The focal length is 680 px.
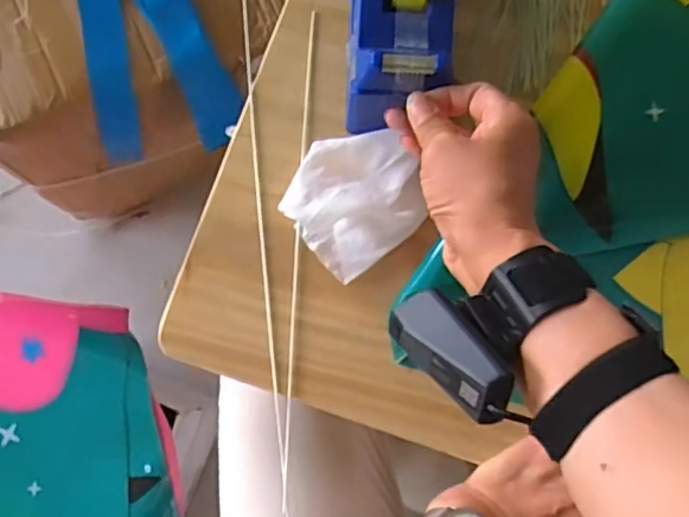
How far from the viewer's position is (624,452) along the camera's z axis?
27.4cm

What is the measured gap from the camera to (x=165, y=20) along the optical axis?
70.9 centimetres

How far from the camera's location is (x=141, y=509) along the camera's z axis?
0.684 meters

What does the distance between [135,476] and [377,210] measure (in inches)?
15.65

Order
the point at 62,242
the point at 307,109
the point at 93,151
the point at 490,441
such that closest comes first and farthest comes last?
the point at 490,441, the point at 307,109, the point at 93,151, the point at 62,242

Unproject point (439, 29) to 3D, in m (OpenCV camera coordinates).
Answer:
(0.063, -0.153, 0.456)

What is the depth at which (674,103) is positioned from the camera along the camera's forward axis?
0.496 m

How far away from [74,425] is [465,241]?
0.509 meters

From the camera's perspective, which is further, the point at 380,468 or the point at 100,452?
the point at 100,452

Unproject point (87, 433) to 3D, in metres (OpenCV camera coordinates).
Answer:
(-0.260, 0.176, 0.691)

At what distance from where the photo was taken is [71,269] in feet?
3.339

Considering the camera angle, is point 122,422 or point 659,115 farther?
point 122,422

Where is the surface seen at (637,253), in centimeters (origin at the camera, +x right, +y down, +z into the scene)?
(20.7, -0.4, 48.4)

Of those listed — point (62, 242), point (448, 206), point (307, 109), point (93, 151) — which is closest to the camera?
point (448, 206)

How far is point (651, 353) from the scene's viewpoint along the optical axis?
0.303 metres

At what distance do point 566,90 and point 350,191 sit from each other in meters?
0.170

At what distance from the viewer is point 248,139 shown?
501 mm

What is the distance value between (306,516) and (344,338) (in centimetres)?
12.2

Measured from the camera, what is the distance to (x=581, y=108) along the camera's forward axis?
48.1 cm

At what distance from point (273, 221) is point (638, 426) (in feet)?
0.944

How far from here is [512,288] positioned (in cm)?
32.6

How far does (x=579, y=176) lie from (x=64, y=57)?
0.518m

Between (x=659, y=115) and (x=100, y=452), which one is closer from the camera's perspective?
(x=659, y=115)
